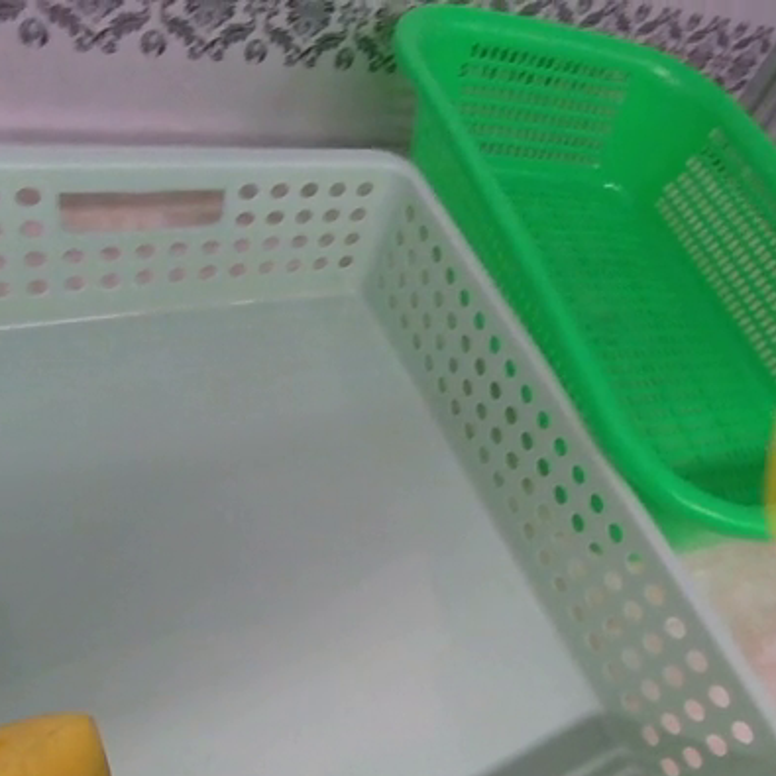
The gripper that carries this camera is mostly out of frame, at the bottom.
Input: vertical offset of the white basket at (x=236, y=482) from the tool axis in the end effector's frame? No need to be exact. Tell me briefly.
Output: Go 8 cm down.
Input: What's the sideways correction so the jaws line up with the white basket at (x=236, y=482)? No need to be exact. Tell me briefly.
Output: That's 11 cm left.
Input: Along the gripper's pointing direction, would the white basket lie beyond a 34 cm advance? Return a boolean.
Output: false
